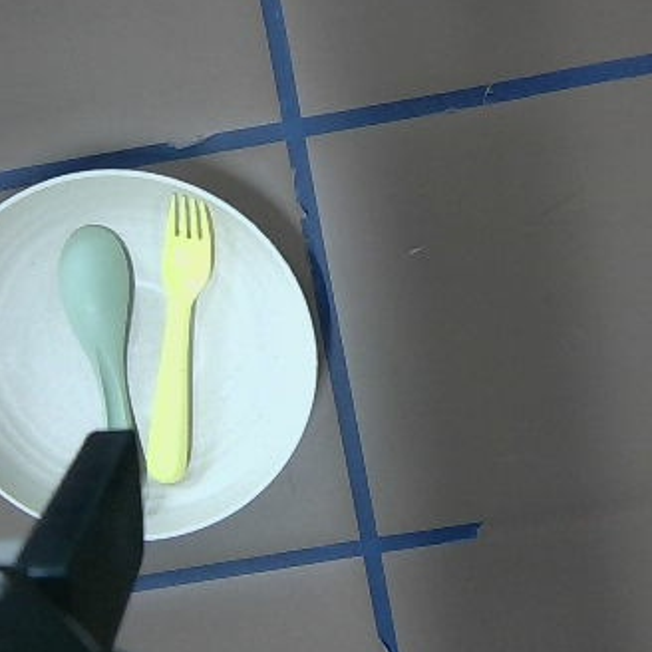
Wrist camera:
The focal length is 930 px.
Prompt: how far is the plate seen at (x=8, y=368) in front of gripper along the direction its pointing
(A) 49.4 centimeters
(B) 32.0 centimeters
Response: B

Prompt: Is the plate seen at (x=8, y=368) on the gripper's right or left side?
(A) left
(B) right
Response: A

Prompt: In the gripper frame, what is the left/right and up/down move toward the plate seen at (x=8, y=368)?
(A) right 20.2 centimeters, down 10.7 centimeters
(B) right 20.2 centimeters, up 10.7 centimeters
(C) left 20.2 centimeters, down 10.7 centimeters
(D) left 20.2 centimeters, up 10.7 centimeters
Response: C

